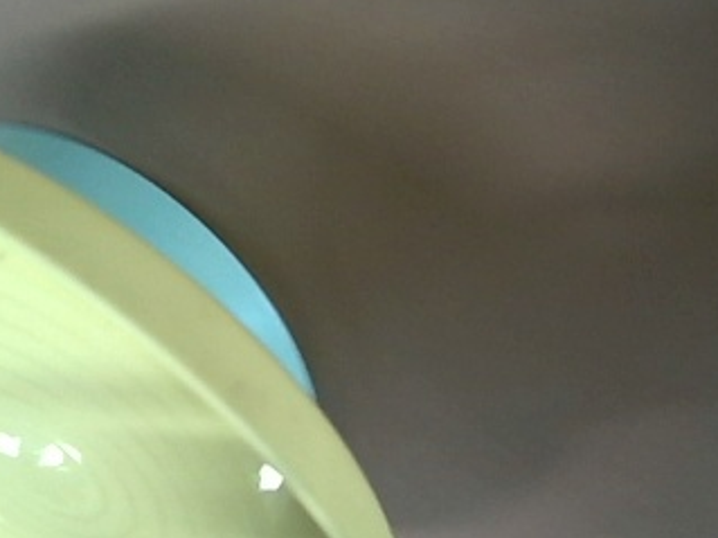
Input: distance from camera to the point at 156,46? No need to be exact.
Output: 249 mm
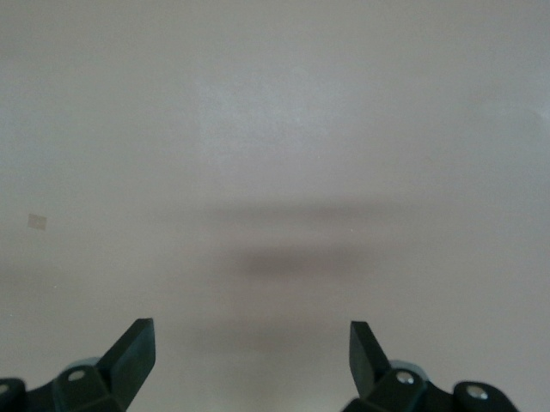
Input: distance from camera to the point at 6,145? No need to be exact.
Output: 536 mm
